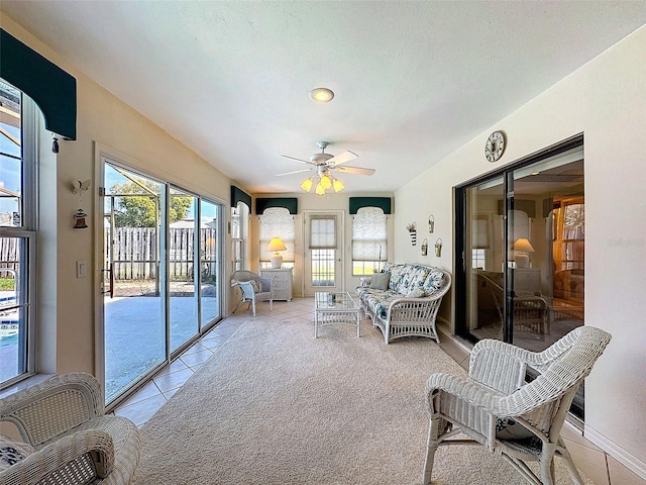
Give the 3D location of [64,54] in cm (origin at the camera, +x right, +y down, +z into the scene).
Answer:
(-155, -113, 180)

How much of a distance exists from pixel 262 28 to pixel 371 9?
569 millimetres

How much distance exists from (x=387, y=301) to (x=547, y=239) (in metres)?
2.09

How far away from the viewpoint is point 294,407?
2297 mm

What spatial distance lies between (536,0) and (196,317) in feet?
14.2

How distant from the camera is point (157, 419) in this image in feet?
7.02

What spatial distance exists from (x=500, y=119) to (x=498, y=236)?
119 cm

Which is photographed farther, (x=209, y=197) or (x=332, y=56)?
(x=209, y=197)

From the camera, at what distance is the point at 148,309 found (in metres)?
3.33

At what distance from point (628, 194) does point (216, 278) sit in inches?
187

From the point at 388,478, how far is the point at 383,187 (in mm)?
5358

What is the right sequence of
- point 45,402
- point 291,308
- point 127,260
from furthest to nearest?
point 291,308, point 127,260, point 45,402

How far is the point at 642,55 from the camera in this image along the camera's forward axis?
1618 millimetres

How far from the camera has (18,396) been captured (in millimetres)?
1232

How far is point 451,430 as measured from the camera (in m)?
1.59

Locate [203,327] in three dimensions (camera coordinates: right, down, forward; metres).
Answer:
(-1.70, 1.21, 4.25)

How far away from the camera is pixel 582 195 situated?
6.95ft

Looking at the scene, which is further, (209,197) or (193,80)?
(209,197)

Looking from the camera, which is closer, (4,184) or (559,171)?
(4,184)

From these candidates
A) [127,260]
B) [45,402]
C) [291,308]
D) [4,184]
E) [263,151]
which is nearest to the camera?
[45,402]

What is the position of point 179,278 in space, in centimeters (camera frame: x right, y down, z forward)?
(-176, 44, 365)

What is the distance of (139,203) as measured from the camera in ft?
9.59

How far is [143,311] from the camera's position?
11.0 feet
